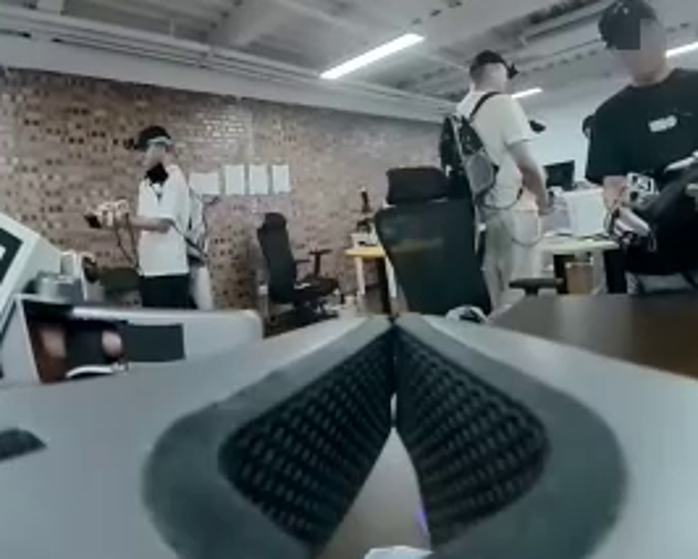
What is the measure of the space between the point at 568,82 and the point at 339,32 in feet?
10.183

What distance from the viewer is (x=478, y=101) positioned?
5.924 ft

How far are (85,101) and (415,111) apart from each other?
13.535 ft

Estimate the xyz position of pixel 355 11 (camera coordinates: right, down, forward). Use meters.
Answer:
(0.018, -2.451, 3.120)

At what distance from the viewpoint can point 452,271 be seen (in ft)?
5.404

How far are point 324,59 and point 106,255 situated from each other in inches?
124.84

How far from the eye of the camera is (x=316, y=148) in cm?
451.8

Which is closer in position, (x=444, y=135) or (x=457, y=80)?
(x=444, y=135)

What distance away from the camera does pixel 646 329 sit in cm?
75.2

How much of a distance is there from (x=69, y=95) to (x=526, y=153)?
345.1 cm

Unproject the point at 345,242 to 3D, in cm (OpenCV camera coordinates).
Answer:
(-5.0, -43.1, 486.1)

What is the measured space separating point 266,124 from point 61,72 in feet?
6.806

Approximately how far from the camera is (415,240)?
160.9 cm

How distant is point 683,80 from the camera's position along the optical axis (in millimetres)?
813

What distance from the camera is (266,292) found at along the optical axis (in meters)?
3.980

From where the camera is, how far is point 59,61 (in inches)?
100.53

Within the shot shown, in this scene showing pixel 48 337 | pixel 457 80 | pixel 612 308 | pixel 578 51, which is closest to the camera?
pixel 48 337

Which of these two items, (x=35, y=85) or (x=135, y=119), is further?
(x=135, y=119)

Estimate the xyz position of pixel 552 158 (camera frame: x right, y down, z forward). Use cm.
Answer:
(275.4, -148.2, 478.8)

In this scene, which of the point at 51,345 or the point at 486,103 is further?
the point at 486,103

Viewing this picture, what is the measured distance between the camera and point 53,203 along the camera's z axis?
2.797m

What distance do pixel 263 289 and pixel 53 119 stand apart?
2.407m

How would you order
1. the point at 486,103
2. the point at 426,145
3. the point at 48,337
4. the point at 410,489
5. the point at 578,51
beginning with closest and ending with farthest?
the point at 48,337 < the point at 410,489 < the point at 486,103 < the point at 578,51 < the point at 426,145
